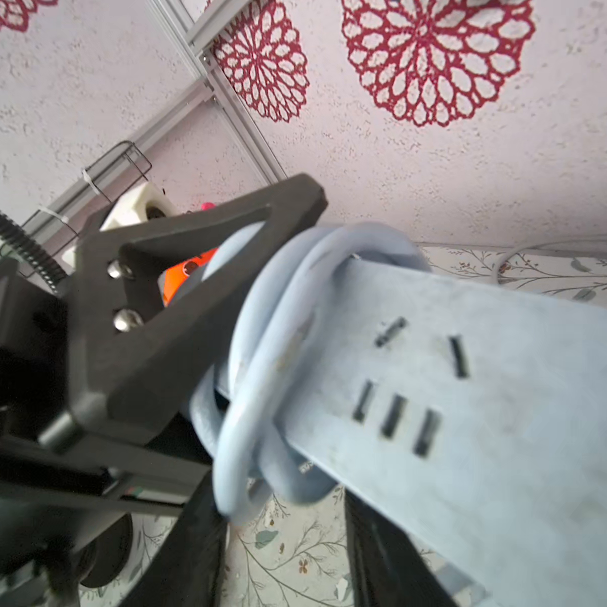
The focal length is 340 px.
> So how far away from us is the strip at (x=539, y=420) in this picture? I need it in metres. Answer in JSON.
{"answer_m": 0.050}
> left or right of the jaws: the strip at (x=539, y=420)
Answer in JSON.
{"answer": "right"}
